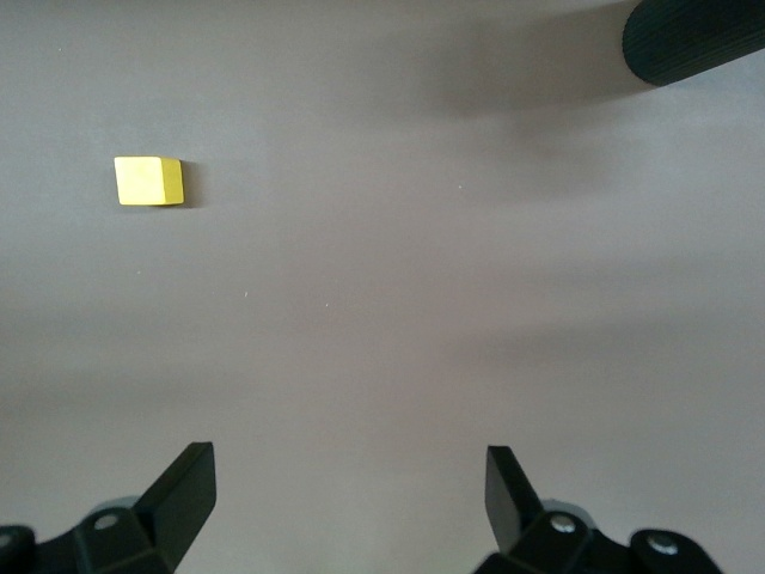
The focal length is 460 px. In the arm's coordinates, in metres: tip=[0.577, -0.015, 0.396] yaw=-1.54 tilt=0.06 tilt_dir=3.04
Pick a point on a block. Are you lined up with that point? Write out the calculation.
Block: at (150, 179)
Going straight down, the gripper lands at: (375, 281)
Error right in the picture ≈ -0.232 m
Error up in the picture ≈ 0.119 m
Picture right, in the arm's axes = (cos(yaw), sin(yaw)) = (cos(-1.54), sin(-1.54)) = (0.031, -1.000)
Picture up, in the arm's axes = (-sin(yaw), cos(yaw)) = (1.000, 0.031)
Move = error right × picture right + error up × picture up = -0.232 × (0.031, -1.000) + 0.119 × (1.000, 0.031) = (0.112, 0.236) m
Goal = tip + move = (0.577, -0.015) + (0.112, 0.236) = (0.689, 0.221) m
Length of the move = √(0.112² + 0.236²) = 0.261 m
Lined up (within 0.02 m)? 0.261 ≥ 0.02, so no
